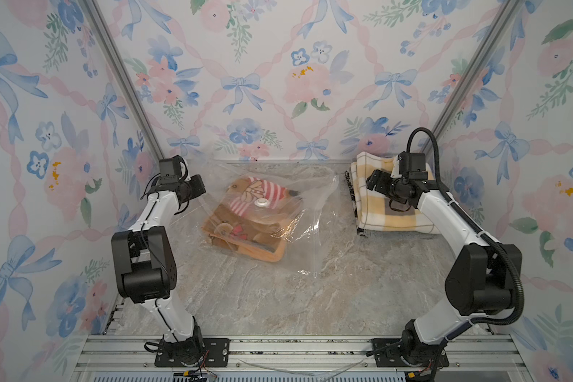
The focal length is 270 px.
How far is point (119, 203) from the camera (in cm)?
94.0
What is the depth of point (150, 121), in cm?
109.6
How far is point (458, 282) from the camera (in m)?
0.488
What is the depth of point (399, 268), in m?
0.922
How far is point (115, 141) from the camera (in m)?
0.919
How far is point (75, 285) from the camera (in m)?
0.728
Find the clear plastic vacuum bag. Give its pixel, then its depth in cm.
(279, 216), 84.9 cm
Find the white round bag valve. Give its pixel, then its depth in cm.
(258, 202), 92.5 cm
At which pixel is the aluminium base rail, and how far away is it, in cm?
(256, 363), 74.7 cm
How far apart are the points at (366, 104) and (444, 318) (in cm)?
77.7
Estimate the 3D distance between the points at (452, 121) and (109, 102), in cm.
125.2
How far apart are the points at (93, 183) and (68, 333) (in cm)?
40.9
